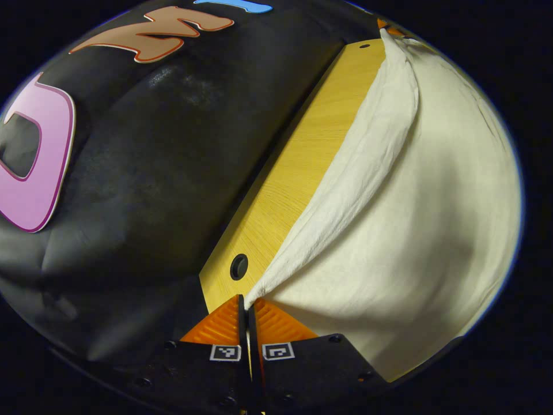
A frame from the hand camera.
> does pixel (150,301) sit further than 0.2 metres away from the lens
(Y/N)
Y
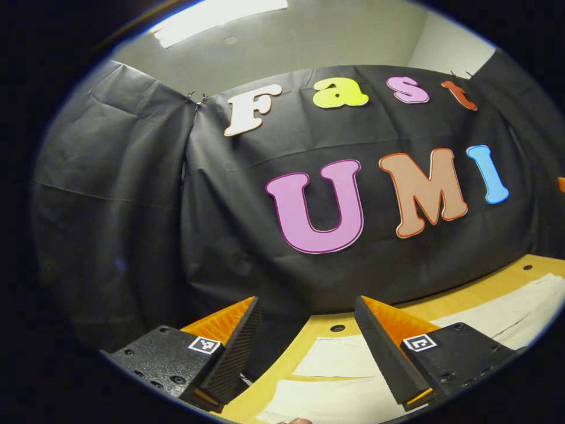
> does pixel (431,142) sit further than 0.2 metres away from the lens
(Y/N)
Y
